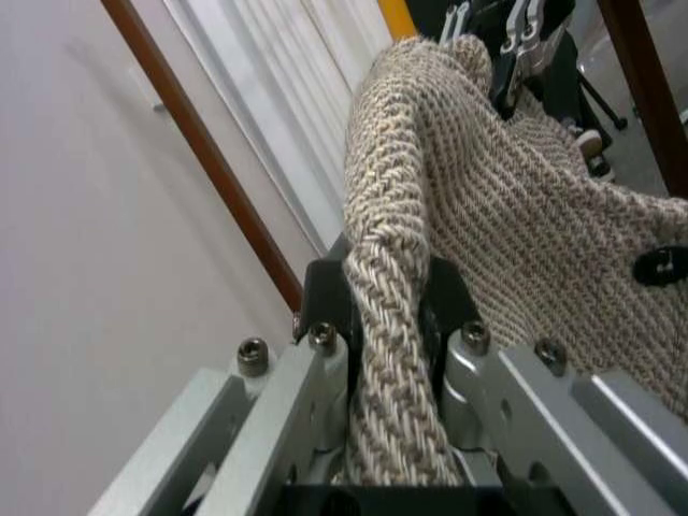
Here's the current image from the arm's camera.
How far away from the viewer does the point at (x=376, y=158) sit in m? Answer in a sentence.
The distance from the camera to the point at (x=376, y=158) comes out to 0.124 meters.
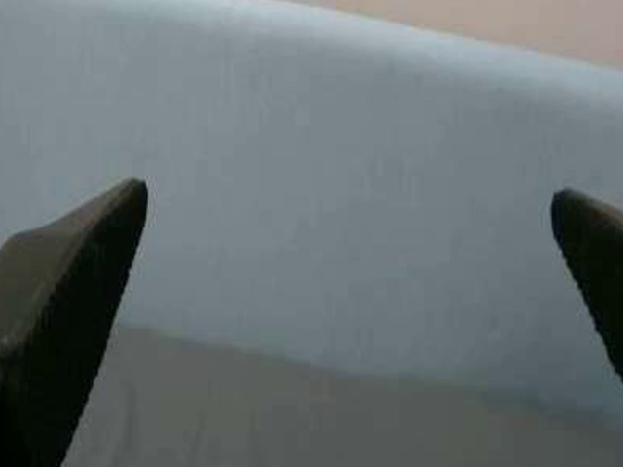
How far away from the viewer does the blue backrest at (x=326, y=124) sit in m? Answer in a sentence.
The distance from the camera to the blue backrest at (x=326, y=124) comes out to 0.432 meters.
